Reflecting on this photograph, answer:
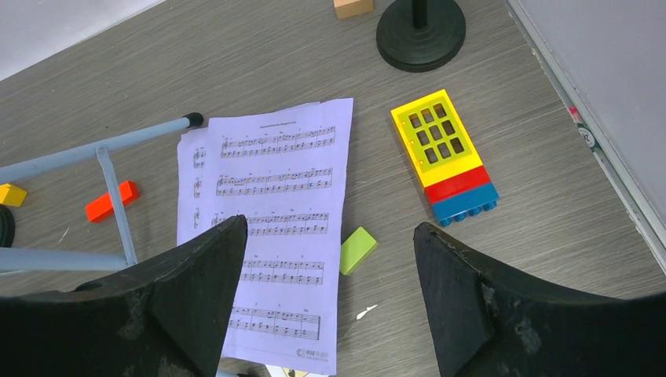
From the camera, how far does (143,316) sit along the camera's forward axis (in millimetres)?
71

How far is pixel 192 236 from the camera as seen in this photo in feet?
1.441

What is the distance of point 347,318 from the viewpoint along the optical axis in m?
0.372

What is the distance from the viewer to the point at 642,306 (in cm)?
4.2

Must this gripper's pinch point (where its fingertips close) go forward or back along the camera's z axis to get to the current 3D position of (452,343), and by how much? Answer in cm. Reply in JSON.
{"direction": "back", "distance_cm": 4.8}

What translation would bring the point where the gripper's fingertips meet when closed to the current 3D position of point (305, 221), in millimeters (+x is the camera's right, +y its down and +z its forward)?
(-30, 18, 224)

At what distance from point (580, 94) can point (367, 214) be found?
27.0cm

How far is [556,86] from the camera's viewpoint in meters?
0.380

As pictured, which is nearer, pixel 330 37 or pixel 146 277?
pixel 146 277

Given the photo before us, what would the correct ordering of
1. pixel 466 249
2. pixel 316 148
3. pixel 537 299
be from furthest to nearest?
1. pixel 316 148
2. pixel 466 249
3. pixel 537 299

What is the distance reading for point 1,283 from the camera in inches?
19.38

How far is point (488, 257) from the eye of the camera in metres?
0.099

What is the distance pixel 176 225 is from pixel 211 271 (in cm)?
38.1

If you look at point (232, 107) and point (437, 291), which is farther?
point (232, 107)

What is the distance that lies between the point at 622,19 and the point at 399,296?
1.102 feet

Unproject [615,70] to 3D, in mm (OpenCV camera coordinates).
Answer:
(273, -116, 327)

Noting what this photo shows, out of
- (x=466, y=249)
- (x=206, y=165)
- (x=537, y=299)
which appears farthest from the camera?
(x=206, y=165)

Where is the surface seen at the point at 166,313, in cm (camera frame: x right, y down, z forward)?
(-4.0, 3.0, 8.0)

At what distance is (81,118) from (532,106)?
0.645 metres

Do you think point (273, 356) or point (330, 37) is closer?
point (273, 356)

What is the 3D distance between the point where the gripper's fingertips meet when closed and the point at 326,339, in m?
0.214

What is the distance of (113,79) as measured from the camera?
1.765ft

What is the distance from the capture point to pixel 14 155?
0.549m

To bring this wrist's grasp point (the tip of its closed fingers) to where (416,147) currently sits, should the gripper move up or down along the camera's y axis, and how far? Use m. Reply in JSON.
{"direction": "up", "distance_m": 0.062}

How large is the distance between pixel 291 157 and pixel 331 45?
0.554 feet

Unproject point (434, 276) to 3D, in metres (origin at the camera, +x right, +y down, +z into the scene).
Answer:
(0.035, 0.031, 0.119)

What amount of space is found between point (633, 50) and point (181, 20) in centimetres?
58.1
